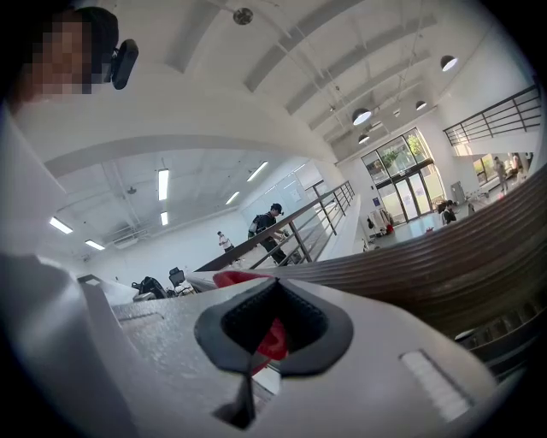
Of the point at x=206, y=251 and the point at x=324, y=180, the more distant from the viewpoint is the point at x=206, y=251.
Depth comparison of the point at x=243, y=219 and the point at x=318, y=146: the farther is the point at x=243, y=219.
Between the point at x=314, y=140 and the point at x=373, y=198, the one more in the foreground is the point at x=314, y=140.
